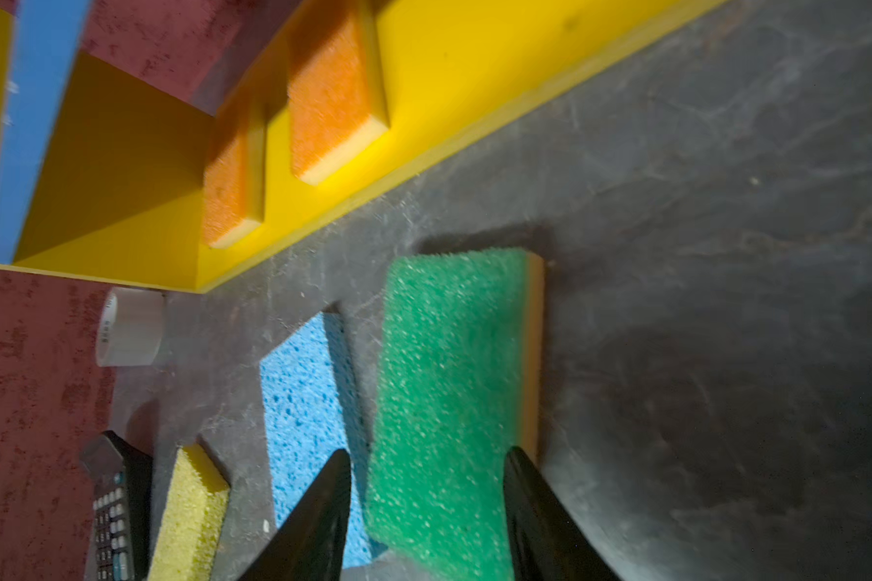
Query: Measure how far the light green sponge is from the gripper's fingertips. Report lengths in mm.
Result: ~35 mm
